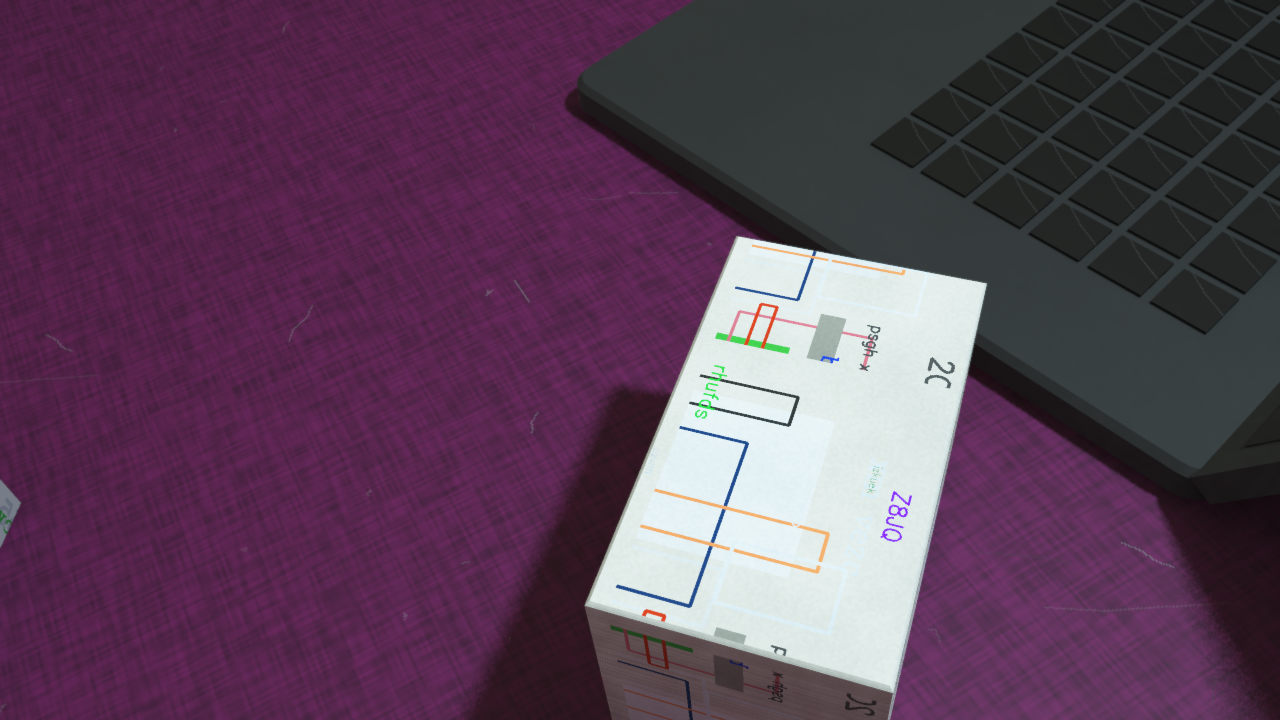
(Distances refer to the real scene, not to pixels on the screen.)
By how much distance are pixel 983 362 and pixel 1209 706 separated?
10.0 cm

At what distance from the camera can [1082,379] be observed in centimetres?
30.5

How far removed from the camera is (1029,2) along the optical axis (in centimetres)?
40.5

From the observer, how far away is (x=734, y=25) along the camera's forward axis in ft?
1.344

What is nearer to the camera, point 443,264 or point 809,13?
point 443,264

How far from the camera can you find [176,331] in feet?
1.169

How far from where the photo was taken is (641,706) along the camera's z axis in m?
0.246

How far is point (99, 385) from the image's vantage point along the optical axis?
0.345m

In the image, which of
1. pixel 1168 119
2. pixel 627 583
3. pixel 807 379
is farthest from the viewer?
pixel 1168 119

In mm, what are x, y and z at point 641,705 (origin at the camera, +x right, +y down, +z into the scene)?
(0, 71, 246)

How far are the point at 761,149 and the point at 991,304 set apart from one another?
0.089 meters

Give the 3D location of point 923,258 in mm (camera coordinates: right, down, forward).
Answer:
(79, -28, 335)

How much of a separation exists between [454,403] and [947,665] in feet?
0.479

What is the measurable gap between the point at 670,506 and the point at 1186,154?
0.710ft

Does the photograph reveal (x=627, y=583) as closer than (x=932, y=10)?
Yes

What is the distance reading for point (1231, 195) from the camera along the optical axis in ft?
1.114

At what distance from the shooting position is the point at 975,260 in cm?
33.3
